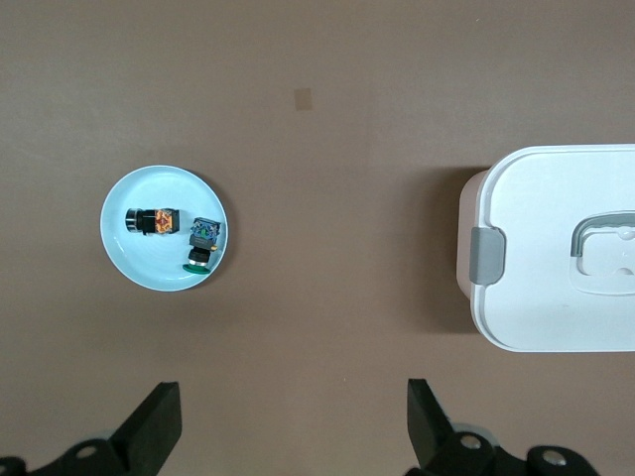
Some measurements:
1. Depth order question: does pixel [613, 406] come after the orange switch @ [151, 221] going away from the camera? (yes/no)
yes
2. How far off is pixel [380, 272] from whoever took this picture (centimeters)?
58.8 cm.
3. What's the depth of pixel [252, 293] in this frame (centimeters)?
Pixel [252, 293] sits about 59.3 cm away.
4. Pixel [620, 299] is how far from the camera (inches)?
Estimated at 17.4 in.
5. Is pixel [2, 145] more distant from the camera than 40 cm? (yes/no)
yes
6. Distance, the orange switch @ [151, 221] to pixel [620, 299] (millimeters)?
My estimate is 603 mm.
